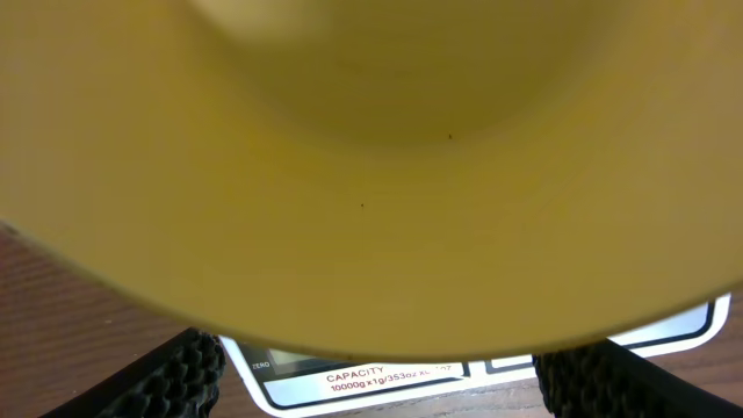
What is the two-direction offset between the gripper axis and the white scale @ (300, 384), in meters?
left 0.023 m / down 0.033 m
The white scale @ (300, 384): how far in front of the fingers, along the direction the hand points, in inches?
0.5 in
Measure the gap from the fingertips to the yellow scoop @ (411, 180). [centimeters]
5.0 cm
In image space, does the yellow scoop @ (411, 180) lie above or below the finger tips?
above
